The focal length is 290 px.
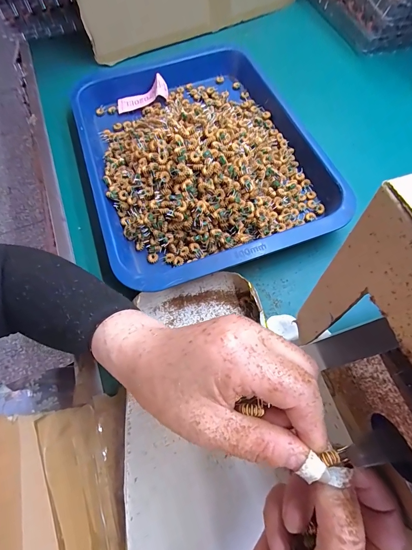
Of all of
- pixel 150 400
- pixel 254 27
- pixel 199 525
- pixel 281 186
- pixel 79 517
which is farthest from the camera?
pixel 254 27

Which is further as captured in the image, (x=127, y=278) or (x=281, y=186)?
(x=281, y=186)

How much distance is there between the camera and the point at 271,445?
0.497 feet

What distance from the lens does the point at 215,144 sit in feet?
1.12

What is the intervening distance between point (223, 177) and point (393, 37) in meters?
0.46

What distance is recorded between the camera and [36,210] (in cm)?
130.8

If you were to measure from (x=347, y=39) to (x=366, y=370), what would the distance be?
646 mm

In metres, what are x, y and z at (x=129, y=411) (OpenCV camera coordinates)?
(-0.074, 0.132, 0.285)

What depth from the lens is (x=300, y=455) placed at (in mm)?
152

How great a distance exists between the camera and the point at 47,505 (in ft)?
0.65

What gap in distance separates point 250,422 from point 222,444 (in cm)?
1.8

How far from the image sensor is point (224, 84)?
0.49m

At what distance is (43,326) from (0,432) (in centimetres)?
8.7

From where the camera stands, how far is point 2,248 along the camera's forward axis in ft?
0.97

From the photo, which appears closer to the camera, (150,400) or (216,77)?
(150,400)

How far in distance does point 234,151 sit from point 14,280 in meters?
0.26

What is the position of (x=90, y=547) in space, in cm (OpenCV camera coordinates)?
(-8.6, 20.3, 21.9)

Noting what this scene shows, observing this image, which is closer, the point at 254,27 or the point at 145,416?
the point at 145,416

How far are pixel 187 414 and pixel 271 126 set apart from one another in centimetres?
42.0

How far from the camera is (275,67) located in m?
0.58

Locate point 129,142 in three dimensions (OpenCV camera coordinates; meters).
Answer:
(-0.108, -0.187, 0.414)

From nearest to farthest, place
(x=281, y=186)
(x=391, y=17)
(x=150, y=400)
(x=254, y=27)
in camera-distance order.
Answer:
1. (x=150, y=400)
2. (x=281, y=186)
3. (x=391, y=17)
4. (x=254, y=27)

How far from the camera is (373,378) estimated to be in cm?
15.1
